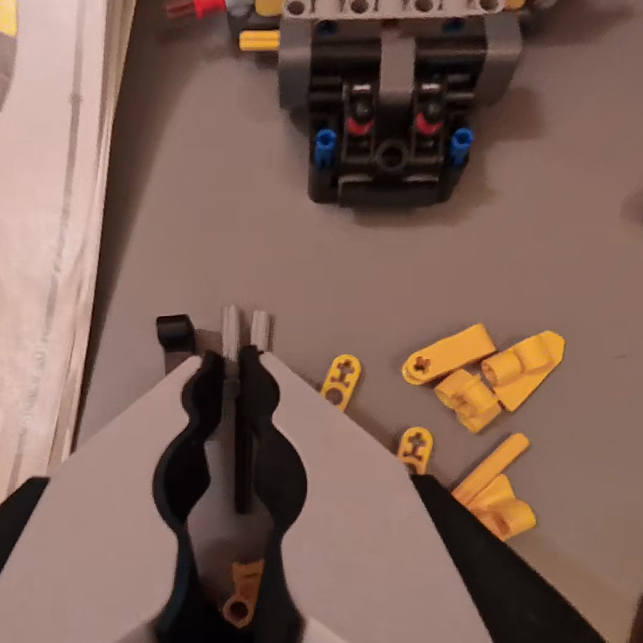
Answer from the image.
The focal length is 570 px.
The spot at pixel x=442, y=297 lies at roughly 6.5 in from the camera.
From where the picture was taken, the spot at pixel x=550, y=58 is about 7.4 in away.
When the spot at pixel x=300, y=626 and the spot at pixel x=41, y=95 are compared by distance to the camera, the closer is the spot at pixel x=300, y=626.
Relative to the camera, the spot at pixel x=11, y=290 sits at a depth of 6.0 in.
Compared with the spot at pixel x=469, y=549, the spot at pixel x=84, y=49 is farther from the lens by 2.9 in.
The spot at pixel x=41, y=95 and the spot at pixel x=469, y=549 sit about 6.0 in from each other.
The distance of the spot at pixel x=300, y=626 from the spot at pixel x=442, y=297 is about 4.4 in.
